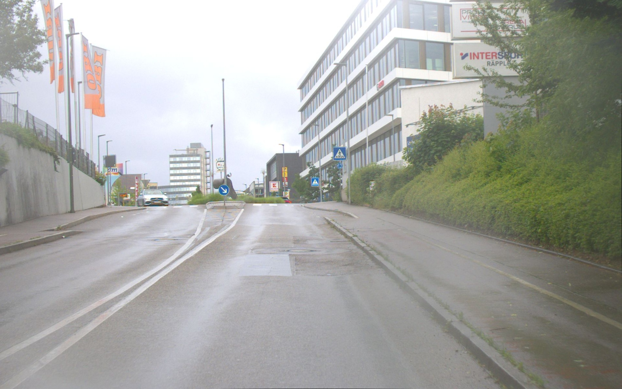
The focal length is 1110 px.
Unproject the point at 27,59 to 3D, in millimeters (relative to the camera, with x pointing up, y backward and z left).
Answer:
(4817, -41182, 10455)

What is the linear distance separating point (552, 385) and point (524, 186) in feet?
56.0

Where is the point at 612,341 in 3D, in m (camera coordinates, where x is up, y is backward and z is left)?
(-1.22, -9.07, -2.48)

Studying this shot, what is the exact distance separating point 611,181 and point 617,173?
0.78 meters

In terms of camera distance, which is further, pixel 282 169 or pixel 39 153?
pixel 282 169

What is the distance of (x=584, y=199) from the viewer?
1834 cm

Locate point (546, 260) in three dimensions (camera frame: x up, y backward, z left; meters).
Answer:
(-1.04, -16.57, -3.54)

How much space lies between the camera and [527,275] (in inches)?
575

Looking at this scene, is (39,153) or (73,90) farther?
(73,90)

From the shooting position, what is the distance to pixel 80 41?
62.4 metres

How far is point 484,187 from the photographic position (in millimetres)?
27489

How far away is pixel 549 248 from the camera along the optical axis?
1851cm

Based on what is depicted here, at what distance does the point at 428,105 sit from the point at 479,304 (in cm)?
4427

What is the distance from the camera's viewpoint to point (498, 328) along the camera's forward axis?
10177mm

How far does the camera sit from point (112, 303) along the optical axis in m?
13.9

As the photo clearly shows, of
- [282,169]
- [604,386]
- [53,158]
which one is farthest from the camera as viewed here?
[282,169]

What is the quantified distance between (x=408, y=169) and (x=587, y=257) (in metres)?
32.8

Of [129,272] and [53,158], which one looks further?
[53,158]

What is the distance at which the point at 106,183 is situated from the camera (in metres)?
65.0

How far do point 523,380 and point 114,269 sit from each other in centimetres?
1234

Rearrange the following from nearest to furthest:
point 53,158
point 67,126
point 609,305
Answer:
point 609,305 → point 53,158 → point 67,126

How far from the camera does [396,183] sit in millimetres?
51815

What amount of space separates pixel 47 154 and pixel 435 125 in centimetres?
1553
